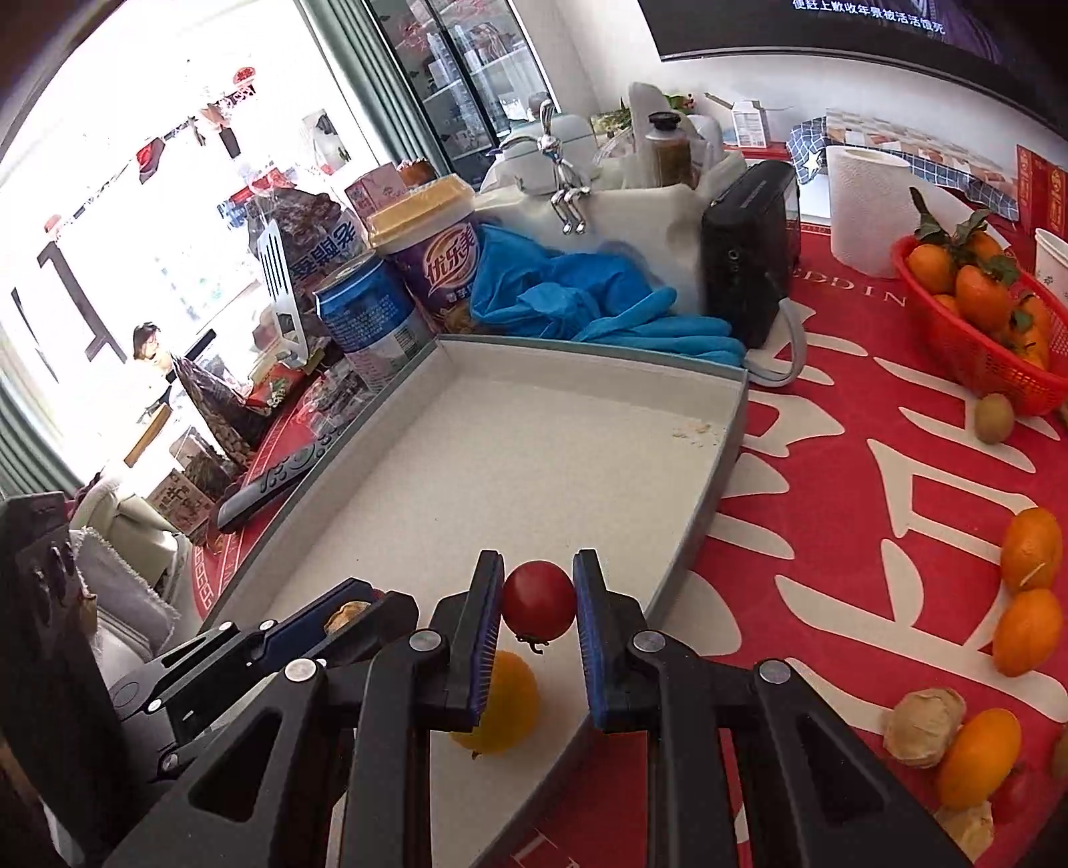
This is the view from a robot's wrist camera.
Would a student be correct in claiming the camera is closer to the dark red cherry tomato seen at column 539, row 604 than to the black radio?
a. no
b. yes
b.
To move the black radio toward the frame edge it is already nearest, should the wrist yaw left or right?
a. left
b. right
a.
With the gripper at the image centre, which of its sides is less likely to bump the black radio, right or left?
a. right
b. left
b.
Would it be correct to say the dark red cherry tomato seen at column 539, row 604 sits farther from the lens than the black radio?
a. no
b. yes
a.
